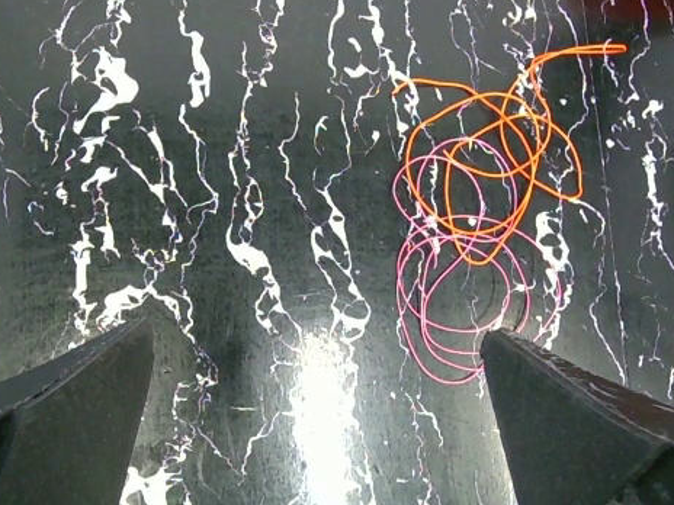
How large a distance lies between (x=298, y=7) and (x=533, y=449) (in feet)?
1.17

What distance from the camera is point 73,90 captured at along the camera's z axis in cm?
35.1

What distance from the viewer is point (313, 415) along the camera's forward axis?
0.35m

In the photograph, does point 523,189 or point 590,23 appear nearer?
point 523,189

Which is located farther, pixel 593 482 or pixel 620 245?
pixel 620 245

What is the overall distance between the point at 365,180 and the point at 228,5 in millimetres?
151

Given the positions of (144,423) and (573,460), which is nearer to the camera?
(573,460)

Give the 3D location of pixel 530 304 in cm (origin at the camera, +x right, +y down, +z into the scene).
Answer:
(13.7, 3.7, 40.1)

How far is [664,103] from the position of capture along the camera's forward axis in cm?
45.7

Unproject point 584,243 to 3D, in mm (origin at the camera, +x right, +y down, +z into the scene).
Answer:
(182, -7, 419)

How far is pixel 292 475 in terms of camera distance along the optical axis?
345mm

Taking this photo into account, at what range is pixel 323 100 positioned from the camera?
1.276ft

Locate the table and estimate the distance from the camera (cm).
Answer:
(82,131), 34.8 cm

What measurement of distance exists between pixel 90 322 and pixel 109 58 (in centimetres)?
16.8

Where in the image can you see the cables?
[480, 237]

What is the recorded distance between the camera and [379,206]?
38.6 cm

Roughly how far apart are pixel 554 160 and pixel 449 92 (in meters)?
0.09

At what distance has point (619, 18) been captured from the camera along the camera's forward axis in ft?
1.51

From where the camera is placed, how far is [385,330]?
0.37 meters
